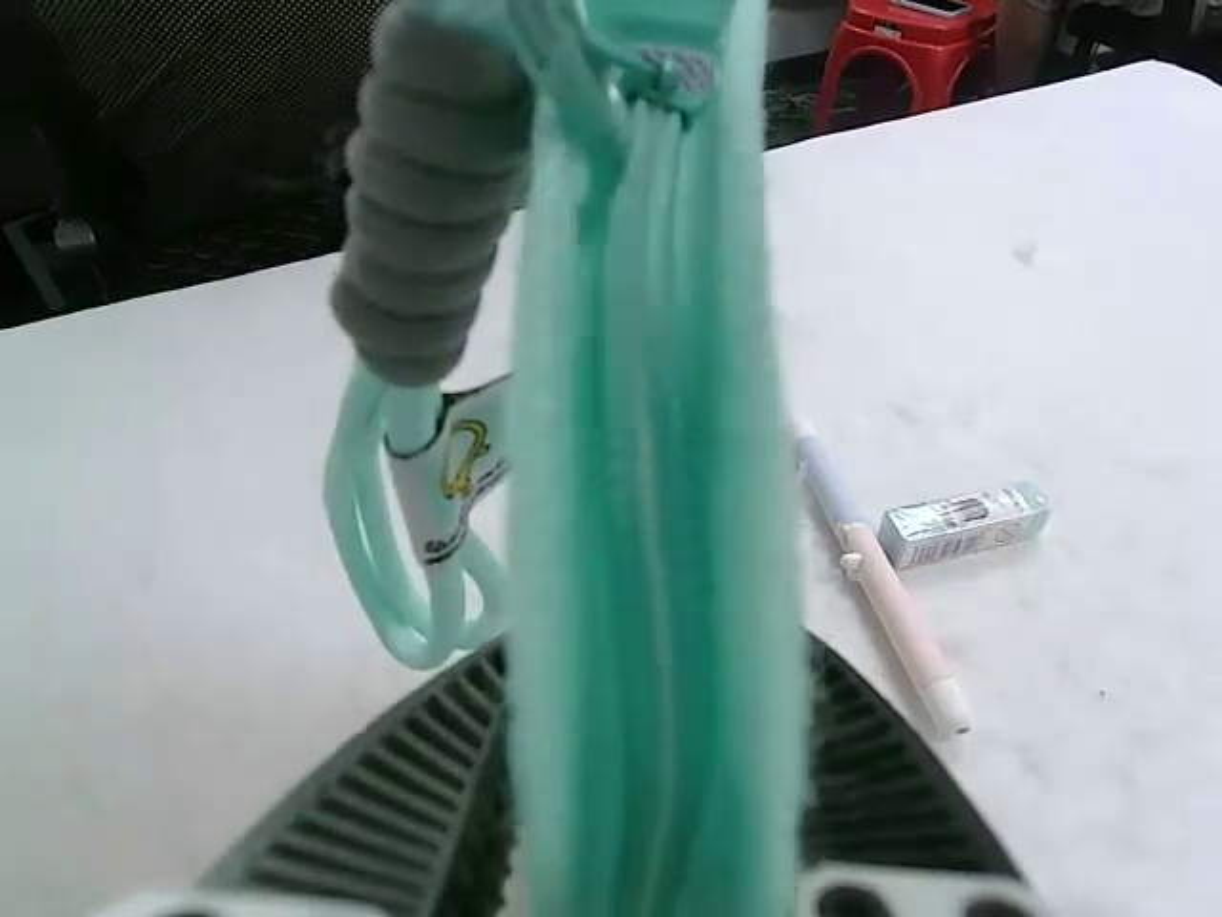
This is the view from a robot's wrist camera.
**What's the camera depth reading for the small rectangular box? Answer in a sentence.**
The camera sees the small rectangular box at a depth of 30.5 centimetres.

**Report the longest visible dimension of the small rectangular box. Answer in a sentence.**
The span of the small rectangular box along its longest direction is 6.1 centimetres.

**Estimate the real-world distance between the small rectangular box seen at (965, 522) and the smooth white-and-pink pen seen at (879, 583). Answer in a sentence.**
The distance separating the small rectangular box and the smooth white-and-pink pen is roughly 4.1 centimetres.

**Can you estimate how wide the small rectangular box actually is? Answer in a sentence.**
For the small rectangular box, the width is 2.0 centimetres.

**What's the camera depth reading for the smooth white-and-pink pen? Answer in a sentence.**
The smooth white-and-pink pen appears at a camera distance of 29.4 centimetres.

